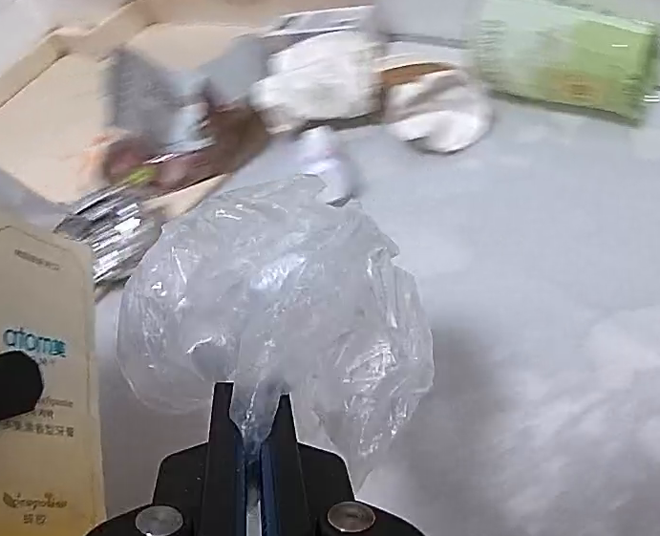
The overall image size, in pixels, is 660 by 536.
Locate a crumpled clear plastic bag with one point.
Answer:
[277, 293]

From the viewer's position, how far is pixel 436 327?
0.250 meters

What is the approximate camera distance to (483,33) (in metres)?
0.296

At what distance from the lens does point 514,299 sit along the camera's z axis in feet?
0.805

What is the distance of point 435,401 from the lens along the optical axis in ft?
0.743

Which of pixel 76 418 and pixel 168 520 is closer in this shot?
pixel 168 520

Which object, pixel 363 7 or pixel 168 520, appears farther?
pixel 363 7

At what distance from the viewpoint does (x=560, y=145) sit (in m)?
0.296

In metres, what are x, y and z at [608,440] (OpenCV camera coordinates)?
(0.104, 0.062, 0.191)

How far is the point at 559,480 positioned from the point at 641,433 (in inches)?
1.41

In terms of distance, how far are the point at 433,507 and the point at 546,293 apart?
102 mm

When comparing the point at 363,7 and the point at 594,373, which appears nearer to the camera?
the point at 594,373

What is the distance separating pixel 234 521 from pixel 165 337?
61mm

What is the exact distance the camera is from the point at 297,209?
0.142 m

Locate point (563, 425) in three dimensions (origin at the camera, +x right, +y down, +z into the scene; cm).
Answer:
(8.8, 5.8, 20.2)

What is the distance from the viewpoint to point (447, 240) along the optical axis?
28.1 centimetres

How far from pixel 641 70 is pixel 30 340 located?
0.999ft

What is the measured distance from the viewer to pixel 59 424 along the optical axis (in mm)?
164
